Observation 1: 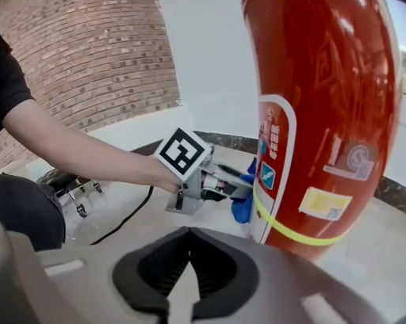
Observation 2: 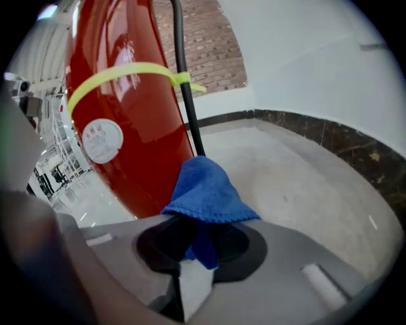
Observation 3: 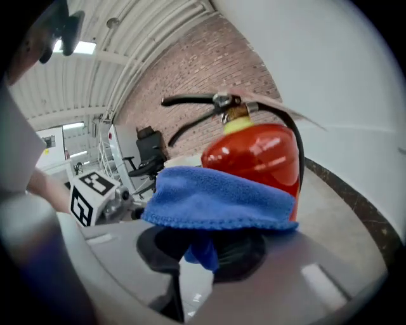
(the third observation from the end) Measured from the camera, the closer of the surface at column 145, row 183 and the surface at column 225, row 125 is the surface at column 145, row 183.
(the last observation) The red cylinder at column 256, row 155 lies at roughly 3.1 in from the camera.
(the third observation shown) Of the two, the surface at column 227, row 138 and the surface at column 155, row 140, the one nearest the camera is the surface at column 227, row 138.
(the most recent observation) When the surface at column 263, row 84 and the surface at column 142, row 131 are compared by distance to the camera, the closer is the surface at column 263, row 84.
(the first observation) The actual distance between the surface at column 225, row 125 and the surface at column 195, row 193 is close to 27.0 in.
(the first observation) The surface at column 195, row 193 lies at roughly 7.2 in from the camera.
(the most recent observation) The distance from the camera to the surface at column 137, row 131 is 78.3 in.
